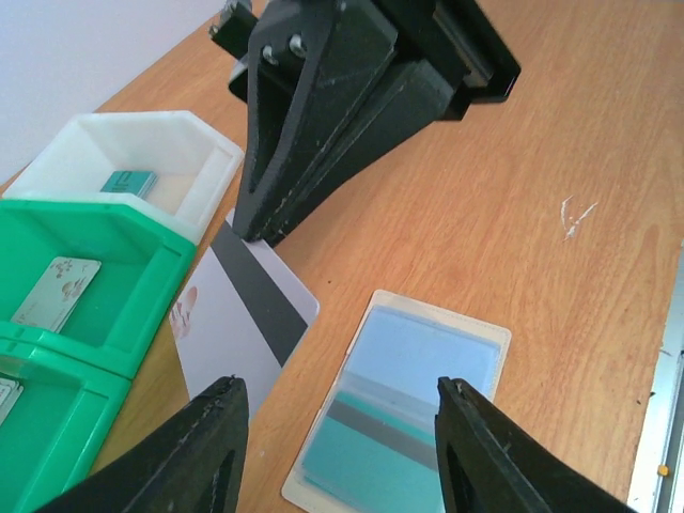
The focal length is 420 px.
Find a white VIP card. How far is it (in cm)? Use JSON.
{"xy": [241, 315], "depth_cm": 12.8}
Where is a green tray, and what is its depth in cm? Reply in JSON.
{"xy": [46, 229], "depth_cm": 38.3}
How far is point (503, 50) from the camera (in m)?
0.141
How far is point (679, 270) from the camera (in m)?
0.300
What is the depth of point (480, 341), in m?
0.290
